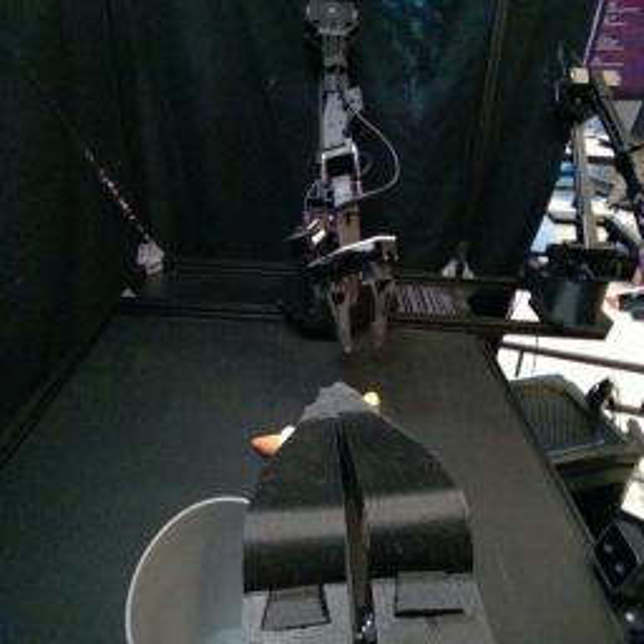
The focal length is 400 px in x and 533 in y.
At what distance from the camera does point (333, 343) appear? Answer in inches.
31.2 inches
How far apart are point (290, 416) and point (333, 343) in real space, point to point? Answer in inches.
7.4 inches
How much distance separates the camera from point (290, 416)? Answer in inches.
25.2 inches
